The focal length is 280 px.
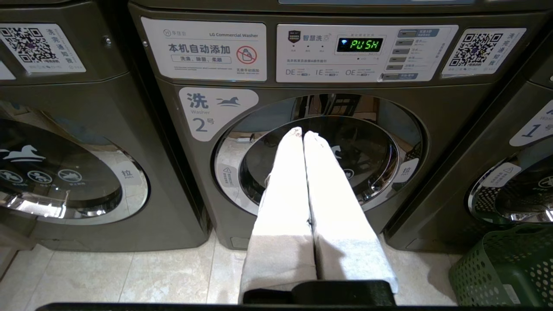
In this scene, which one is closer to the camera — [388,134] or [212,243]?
[388,134]

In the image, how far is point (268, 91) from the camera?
0.519 meters

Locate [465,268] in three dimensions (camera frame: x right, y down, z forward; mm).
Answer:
(667, 390, 988)

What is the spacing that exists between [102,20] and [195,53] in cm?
15.5

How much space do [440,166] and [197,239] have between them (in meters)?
0.900

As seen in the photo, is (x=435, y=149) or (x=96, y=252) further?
(x=96, y=252)

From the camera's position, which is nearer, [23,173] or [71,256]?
[23,173]

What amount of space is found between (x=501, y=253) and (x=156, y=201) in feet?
4.156

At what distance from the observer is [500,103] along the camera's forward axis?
596 mm

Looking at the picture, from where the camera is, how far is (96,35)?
1.500 feet

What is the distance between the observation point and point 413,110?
57.2cm

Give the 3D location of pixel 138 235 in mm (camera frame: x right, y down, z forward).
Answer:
(-505, 283, 1028)

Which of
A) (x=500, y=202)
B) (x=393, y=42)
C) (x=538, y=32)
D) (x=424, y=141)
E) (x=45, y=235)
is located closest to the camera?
(x=393, y=42)

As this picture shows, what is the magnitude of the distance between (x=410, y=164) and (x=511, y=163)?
0.768 ft

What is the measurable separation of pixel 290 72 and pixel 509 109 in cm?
47.7

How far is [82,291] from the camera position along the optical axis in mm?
1078

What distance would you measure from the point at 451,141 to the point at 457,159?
0.091 m

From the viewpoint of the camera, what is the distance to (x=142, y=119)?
615 mm

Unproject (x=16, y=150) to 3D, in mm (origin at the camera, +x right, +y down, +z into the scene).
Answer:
(-614, -17, 663)

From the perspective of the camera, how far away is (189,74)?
0.491m

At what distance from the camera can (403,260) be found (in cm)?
117.1

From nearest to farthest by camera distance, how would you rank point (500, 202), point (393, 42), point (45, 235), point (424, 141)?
point (393, 42) → point (424, 141) → point (500, 202) → point (45, 235)

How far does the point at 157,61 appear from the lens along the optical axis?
481mm
